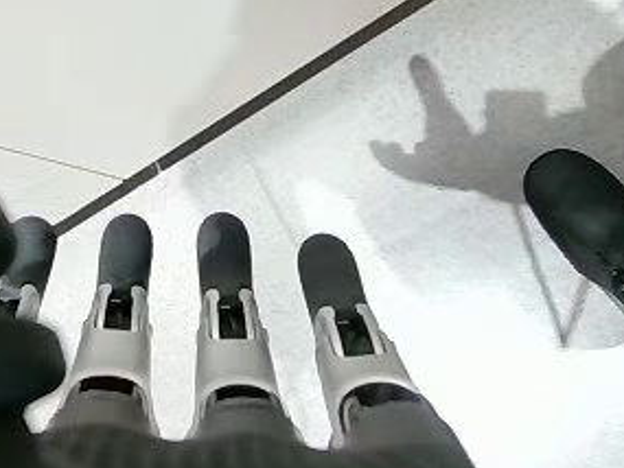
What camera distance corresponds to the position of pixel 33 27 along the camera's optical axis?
1.224ft

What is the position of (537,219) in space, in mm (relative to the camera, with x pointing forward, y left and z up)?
(672, -189, 19)

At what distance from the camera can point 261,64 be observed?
22.56 inches

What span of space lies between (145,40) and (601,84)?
40.7 cm

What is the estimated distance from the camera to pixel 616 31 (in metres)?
0.651

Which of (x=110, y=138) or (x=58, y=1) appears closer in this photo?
(x=58, y=1)

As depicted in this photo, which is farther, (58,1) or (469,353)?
(469,353)

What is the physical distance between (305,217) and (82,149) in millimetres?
233

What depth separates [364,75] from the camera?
0.677 m

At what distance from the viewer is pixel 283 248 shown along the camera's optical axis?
689 millimetres

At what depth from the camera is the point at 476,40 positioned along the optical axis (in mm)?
665

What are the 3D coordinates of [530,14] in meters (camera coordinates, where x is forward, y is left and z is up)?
(0.659, -0.194, 0.201)

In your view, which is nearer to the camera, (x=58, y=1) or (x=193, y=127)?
(x=58, y=1)

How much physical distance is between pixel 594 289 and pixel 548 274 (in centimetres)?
3.7

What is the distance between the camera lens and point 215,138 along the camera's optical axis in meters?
0.693

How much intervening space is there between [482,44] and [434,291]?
22.9 cm

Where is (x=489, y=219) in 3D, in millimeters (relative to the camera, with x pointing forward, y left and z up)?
(672, -151, 18)

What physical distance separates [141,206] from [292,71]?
0.216 meters

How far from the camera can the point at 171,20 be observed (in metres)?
0.444

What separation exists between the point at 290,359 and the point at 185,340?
0.103m

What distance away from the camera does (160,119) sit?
570 millimetres
